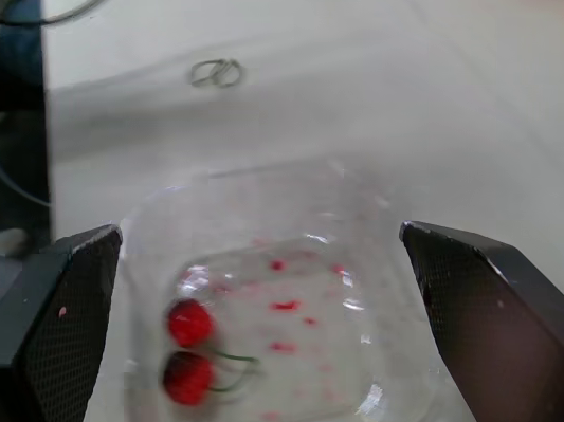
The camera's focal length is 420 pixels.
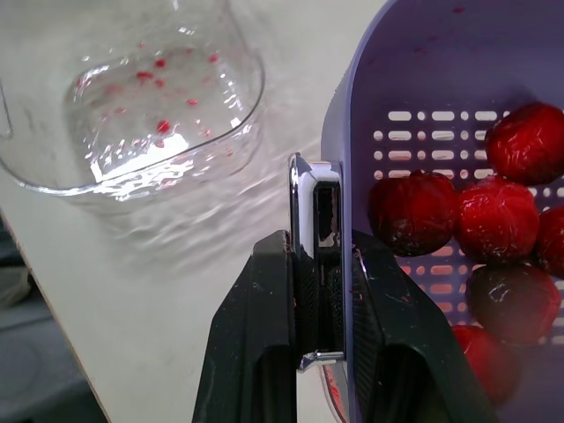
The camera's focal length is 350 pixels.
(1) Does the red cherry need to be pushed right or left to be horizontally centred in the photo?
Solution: left
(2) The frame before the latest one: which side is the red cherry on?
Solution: left
